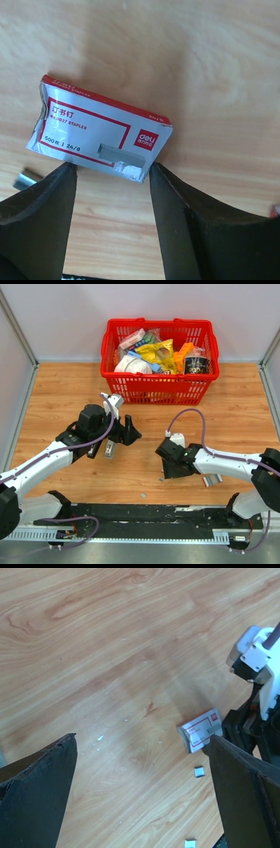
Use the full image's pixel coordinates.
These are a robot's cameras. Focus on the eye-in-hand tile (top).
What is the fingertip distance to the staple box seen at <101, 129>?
Estimated at 3.2 cm.
